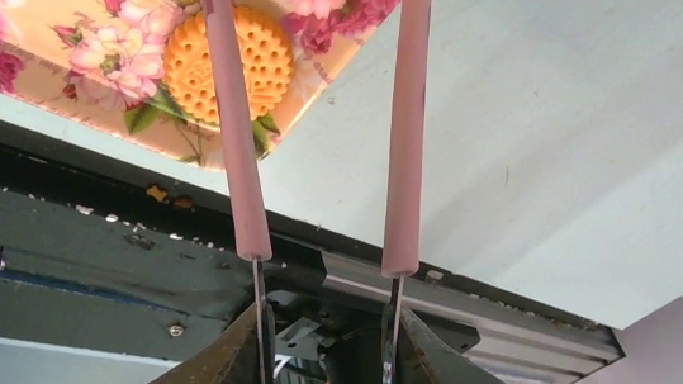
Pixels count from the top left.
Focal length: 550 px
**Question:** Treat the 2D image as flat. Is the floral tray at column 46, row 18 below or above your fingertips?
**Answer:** The floral tray at column 46, row 18 appears above the fingertips in the 2D image.

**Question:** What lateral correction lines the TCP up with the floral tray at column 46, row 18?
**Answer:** Best guess: 95 mm to the left.

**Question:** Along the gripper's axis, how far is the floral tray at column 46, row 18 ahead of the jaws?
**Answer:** Looks like 95 mm.

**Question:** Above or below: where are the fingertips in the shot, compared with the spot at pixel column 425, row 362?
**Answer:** In the shot, the fingertips are above the spot at pixel column 425, row 362.

